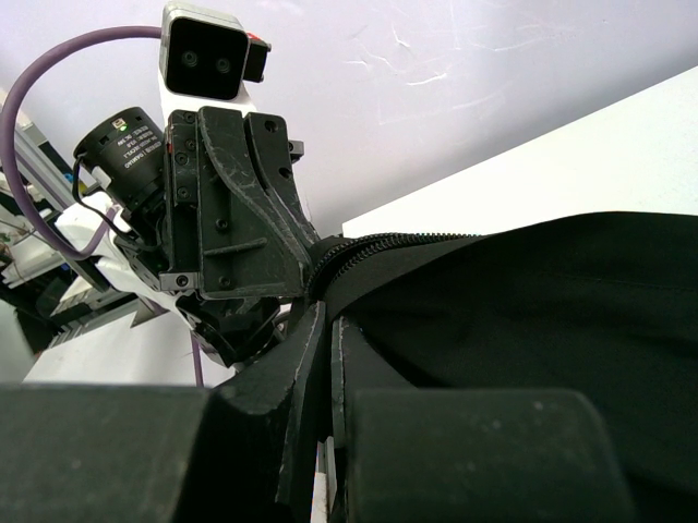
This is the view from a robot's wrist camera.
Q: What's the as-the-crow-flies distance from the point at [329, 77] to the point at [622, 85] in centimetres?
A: around 45.3 cm
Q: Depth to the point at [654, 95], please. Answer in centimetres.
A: around 60.3 cm
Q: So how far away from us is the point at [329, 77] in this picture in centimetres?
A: around 61.5 cm
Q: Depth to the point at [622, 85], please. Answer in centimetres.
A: around 65.4 cm
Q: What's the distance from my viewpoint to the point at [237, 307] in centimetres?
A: around 39.6 cm
